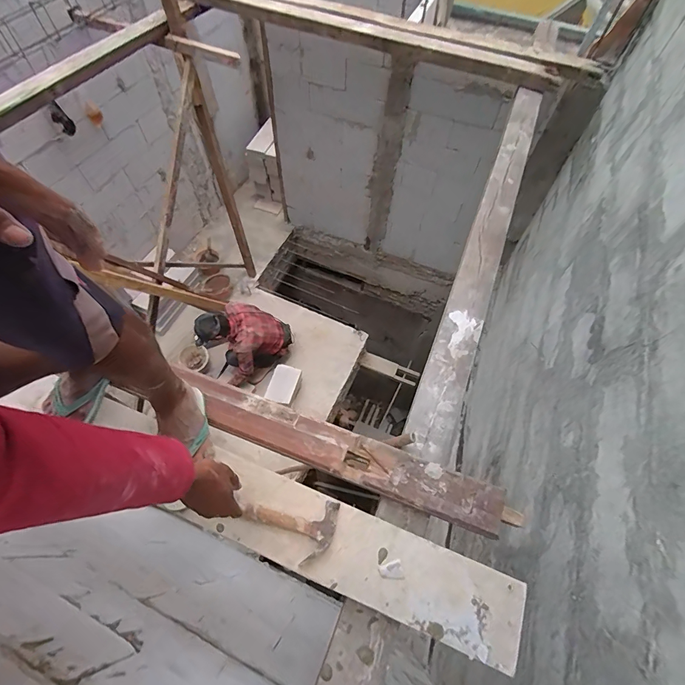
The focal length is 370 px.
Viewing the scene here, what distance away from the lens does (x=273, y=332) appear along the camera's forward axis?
2721 mm

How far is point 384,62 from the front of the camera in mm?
2309

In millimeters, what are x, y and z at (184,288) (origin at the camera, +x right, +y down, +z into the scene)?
(-1135, -387, 2639)

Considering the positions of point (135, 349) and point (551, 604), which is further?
point (551, 604)

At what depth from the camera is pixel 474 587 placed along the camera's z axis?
715mm

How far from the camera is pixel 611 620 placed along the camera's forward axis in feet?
2.215

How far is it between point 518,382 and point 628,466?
89.5 cm

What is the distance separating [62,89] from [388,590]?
2301 millimetres

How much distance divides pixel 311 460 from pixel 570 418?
2.627 feet

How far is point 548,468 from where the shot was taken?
111.2 centimetres

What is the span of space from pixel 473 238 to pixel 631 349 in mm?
580

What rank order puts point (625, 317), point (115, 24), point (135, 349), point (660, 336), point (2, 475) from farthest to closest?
1. point (115, 24)
2. point (625, 317)
3. point (660, 336)
4. point (135, 349)
5. point (2, 475)

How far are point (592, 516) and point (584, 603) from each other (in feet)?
0.574

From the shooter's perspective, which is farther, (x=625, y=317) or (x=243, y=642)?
(x=625, y=317)

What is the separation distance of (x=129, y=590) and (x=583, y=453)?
1.152 meters

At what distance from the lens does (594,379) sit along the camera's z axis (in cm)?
104.2

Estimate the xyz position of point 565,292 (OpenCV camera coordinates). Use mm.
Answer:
(955, -215, 1573)

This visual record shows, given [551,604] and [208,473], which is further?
[551,604]

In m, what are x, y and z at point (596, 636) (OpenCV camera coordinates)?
(0.483, 0.558, 0.697)

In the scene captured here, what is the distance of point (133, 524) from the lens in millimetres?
1440

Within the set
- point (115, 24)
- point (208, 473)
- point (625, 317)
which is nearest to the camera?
point (208, 473)

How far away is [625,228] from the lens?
121.5 cm

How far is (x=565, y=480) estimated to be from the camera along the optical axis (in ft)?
3.263
